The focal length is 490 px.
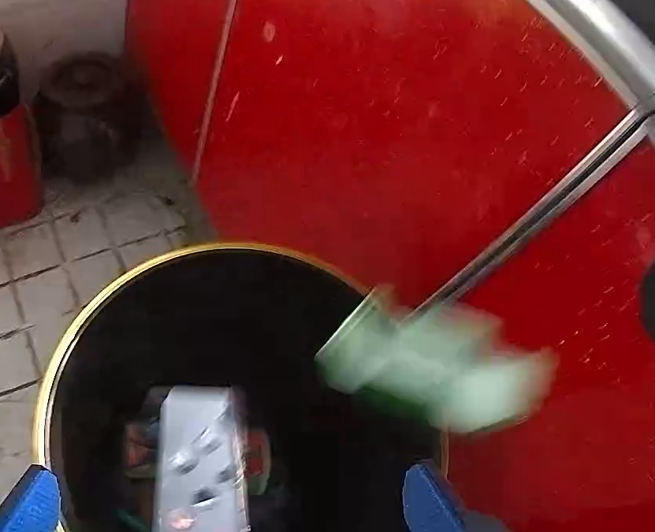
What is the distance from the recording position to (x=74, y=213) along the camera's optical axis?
826 mm

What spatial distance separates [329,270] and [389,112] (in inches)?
5.56

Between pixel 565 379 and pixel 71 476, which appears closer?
pixel 71 476

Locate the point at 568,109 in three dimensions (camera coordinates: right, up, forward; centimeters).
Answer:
(14.0, 9.1, 24.1)

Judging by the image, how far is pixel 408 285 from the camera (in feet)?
1.341

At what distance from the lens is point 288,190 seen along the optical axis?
0.530 metres

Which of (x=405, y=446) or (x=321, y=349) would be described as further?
(x=321, y=349)

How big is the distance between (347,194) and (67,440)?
1.033 ft

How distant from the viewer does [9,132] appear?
60.5 cm

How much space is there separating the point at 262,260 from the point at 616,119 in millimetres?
236

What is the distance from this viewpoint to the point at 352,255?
46.7 centimetres

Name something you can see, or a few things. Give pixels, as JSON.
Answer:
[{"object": "green car", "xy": [434, 370]}, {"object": "silver blister pack", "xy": [199, 497]}]

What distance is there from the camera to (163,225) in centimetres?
87.8

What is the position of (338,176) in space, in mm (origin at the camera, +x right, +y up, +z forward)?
(12, 84, 448)

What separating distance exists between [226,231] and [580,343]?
1.789 ft

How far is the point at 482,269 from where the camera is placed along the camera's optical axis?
33.3cm

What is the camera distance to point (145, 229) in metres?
0.860

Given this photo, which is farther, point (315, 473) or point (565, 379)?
point (315, 473)
